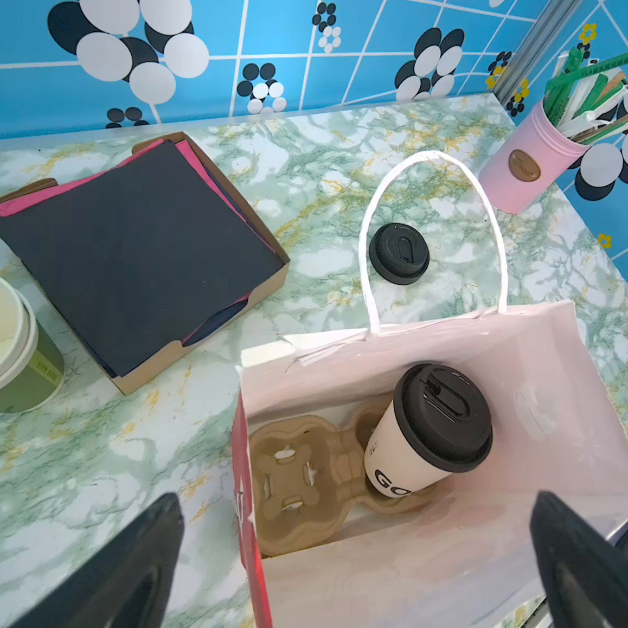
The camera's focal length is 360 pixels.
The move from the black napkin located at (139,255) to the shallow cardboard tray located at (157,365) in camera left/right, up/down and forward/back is 2.6 centimetres right, 10.5 centimetres down and 1.3 centimetres back.
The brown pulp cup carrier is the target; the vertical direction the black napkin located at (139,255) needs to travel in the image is down.
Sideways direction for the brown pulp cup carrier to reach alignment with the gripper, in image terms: right.
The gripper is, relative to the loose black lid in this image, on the left.
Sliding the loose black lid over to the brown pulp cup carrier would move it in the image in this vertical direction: down.
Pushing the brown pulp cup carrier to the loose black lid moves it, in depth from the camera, farther
